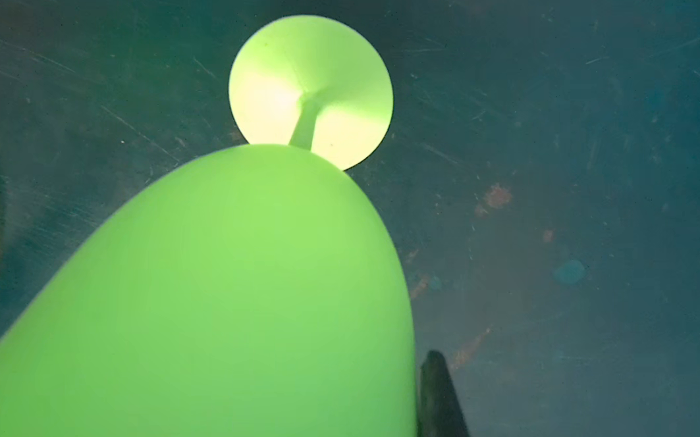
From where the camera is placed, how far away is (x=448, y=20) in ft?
0.716

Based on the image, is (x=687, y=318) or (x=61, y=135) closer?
(x=61, y=135)

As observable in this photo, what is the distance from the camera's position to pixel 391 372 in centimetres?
7.9

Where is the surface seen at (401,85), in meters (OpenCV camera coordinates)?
(0.028, -0.067, 0.229)

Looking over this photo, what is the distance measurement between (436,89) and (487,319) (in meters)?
0.136

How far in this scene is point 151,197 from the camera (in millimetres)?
92

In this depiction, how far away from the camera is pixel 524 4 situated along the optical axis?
8.54 inches

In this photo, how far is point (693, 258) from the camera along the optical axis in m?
0.275

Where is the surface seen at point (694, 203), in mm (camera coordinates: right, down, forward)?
(220, -8, 262)

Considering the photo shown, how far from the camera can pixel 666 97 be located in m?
0.238

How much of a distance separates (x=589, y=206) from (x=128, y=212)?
0.824 feet

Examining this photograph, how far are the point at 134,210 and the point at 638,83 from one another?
0.867 ft

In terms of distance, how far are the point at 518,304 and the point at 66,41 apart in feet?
0.901

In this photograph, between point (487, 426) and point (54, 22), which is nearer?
point (54, 22)

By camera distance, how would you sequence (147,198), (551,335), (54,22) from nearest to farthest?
(147,198), (54,22), (551,335)

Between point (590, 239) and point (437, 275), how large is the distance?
98 millimetres

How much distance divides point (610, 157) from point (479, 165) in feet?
0.269

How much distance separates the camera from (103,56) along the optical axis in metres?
0.216

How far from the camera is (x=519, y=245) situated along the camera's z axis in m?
0.264

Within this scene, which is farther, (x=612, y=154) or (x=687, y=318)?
(x=687, y=318)

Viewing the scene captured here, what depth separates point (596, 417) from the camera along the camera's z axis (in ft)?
1.009

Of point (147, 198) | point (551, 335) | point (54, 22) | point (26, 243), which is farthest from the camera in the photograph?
point (551, 335)

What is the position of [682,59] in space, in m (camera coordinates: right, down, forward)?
(0.198, -0.086, 0.230)
